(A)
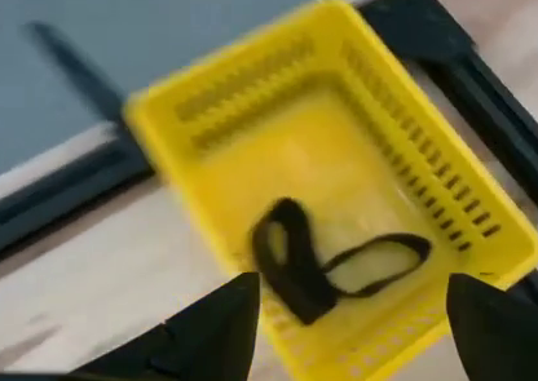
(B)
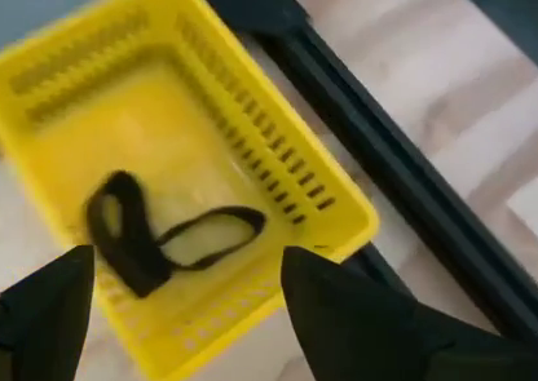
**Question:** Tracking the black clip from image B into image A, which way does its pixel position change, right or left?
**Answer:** right

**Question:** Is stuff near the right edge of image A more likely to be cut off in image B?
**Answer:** no

